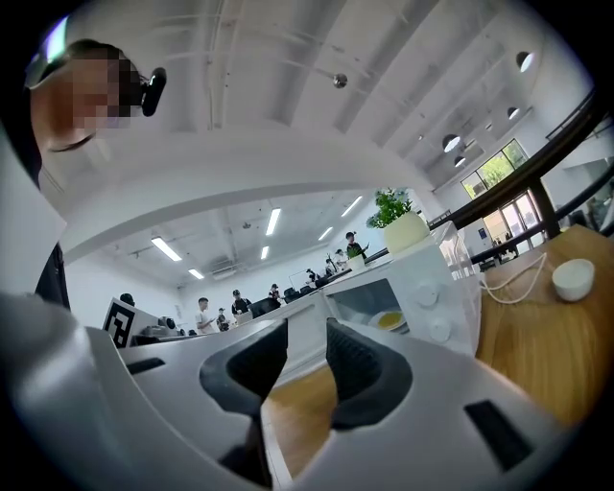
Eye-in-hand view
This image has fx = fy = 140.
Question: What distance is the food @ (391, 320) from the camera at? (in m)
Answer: 0.39 m

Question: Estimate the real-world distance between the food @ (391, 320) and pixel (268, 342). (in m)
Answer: 0.46 m

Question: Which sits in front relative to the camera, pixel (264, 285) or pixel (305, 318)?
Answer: Pixel (305, 318)

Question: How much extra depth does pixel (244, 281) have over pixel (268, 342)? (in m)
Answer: 4.58 m

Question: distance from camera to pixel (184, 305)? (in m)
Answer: 3.77 m

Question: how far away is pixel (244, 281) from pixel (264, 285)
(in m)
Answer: 0.71 m

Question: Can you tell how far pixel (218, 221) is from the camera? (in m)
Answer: 2.92 m

